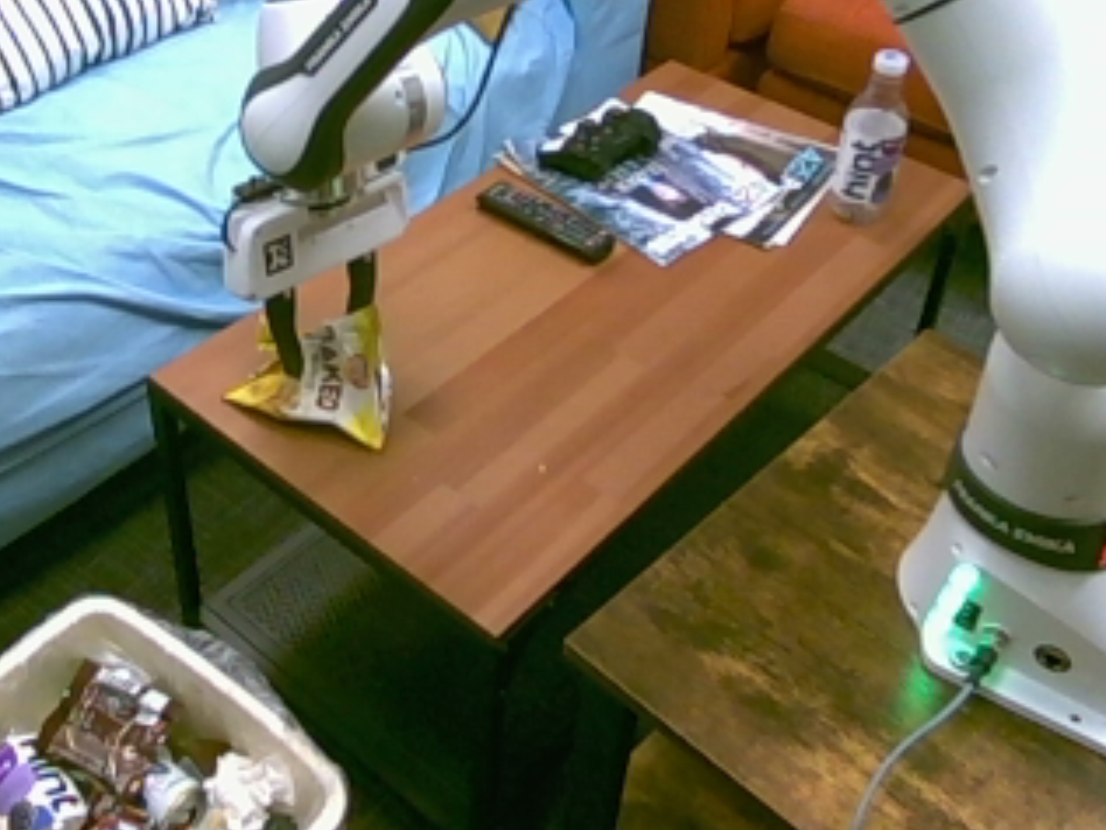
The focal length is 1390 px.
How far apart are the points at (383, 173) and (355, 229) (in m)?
0.058
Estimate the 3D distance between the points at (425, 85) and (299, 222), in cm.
18.2
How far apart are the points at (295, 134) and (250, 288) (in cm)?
19.7
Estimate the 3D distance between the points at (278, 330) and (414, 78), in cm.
28.3
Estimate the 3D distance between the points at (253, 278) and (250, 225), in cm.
4.6
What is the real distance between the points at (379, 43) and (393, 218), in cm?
33.8
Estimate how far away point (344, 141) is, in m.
1.051
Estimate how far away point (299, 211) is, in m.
1.207
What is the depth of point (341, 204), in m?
1.224
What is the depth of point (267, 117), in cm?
105.2
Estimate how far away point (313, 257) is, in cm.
123.3
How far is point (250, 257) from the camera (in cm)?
117.9
